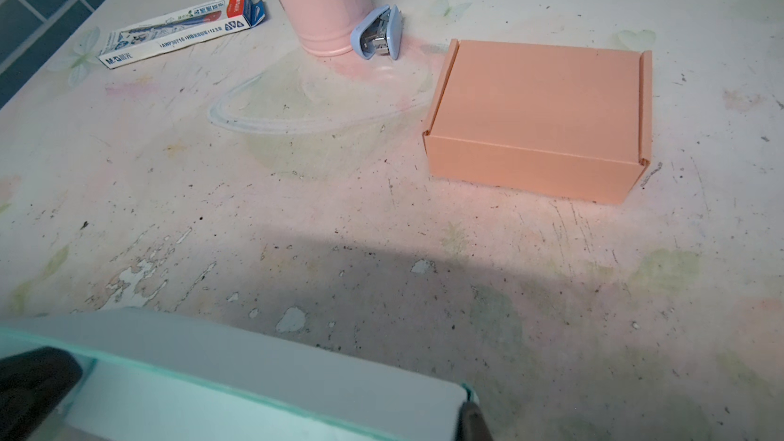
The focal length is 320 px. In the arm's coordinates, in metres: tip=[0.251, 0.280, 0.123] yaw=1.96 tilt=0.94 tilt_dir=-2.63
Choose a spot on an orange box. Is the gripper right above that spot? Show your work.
Orange box: at (540, 116)
Going straight down, the gripper lands at: (434, 421)
Offset right in the image: about 0.066 m
Offset up in the image: about 0.176 m
Image right, in the arm's axes = (cos(yaw), sin(yaw)) = (cos(1.96), sin(1.96)) = (-0.379, 0.925)
Image up, in the arm's axes = (-sin(yaw), cos(yaw)) = (-0.925, -0.379)
Move = offset right * image right + offset up * image up = 0.066 * (-0.379, 0.925) + 0.176 * (-0.925, -0.379) = (-0.188, -0.006) m
New position = tip + move = (0.251, 0.280) + (-0.188, -0.006) = (0.063, 0.274) m
Distance to move = sqrt((-0.188)^2 + (-0.006)^2) = 0.188 m
Lined up (within 0.02 m)? 0.188 >= 0.02, so no
